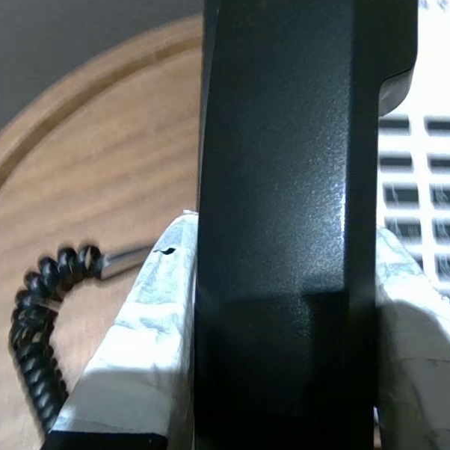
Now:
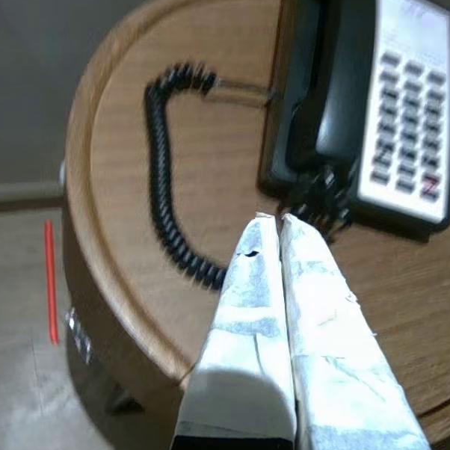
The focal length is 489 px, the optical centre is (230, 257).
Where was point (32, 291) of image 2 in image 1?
hidden
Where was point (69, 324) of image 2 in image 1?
hidden
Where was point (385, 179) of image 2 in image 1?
hidden
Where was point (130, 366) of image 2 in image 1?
out of view
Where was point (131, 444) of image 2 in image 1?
out of view
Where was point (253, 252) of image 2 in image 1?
moved
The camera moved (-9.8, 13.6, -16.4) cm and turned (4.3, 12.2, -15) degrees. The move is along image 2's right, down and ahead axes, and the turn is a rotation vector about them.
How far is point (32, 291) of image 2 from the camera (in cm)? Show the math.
In image 1: hidden, so can't triangulate
Depth ≈ 91.0 cm
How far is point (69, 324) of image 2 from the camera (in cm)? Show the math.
In image 1: hidden, so can't triangulate
Depth ≈ 89.9 cm
